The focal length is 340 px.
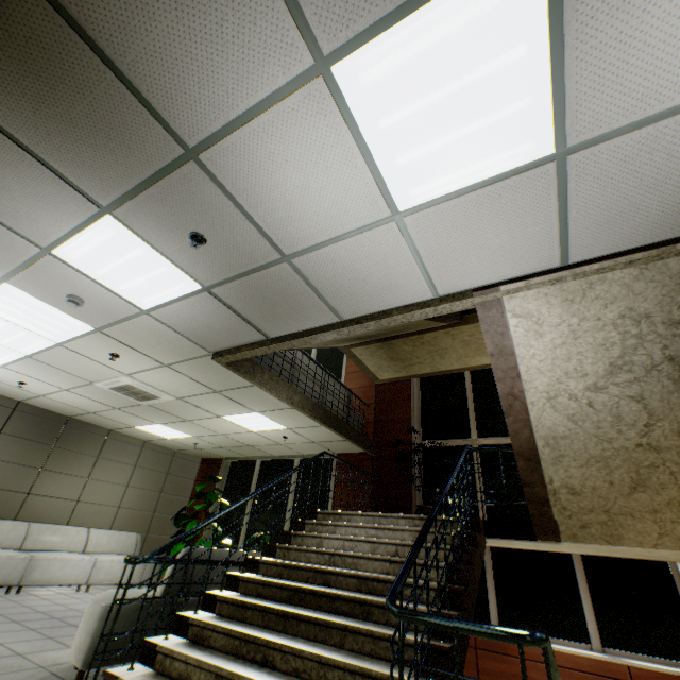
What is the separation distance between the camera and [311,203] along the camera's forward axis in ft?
7.89

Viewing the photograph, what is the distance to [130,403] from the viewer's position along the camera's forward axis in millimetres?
6719

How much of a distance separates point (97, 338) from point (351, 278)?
3.65 metres

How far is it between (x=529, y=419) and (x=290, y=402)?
352 centimetres

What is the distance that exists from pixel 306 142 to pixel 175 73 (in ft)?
2.45

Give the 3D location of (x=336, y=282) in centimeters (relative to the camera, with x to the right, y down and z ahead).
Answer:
(-3, -53, 309)

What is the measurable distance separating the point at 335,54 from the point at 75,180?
2.03m

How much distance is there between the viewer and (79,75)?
6.10 feet

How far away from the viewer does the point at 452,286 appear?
2.99 m

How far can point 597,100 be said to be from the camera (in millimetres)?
1725

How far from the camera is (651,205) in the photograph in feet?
7.13

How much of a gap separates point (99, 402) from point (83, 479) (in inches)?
104

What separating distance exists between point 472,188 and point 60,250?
11.5 feet

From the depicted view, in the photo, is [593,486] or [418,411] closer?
[593,486]

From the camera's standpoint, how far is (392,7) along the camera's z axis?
1507 millimetres

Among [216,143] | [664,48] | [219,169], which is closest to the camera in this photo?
[664,48]

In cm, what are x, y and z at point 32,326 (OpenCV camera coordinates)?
(-397, -17, 439)

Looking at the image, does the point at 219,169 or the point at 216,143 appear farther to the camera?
the point at 219,169

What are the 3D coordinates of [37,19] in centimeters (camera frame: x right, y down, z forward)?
(-148, -157, 167)

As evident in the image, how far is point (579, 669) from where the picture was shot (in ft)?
15.9

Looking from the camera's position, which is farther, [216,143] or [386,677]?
[386,677]

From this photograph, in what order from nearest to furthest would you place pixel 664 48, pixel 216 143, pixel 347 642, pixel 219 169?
pixel 664 48, pixel 216 143, pixel 219 169, pixel 347 642

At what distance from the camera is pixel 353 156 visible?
6.86 ft
